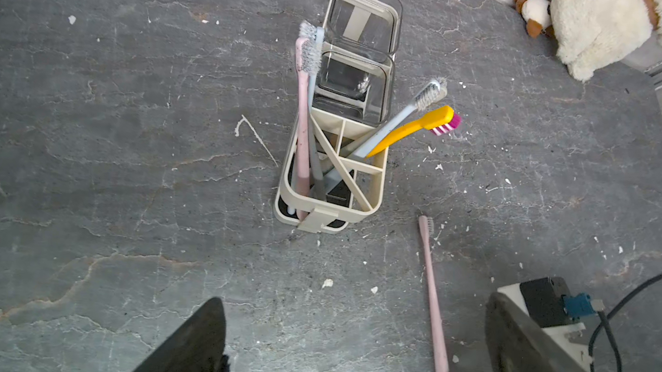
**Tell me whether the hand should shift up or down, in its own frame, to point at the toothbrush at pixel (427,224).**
Down

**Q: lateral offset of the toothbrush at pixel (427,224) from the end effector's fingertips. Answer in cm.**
Right: 8.6 cm

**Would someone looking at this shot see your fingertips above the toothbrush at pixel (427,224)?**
No

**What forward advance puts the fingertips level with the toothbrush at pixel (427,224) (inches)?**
9.3 in

